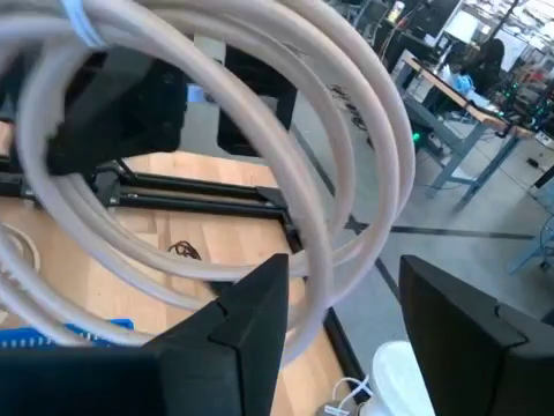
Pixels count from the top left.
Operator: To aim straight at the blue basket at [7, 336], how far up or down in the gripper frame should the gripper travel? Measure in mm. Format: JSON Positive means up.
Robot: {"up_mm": -187}
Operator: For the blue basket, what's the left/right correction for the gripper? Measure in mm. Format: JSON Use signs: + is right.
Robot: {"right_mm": -303}
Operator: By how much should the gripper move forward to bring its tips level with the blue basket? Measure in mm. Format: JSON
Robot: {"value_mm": 194}
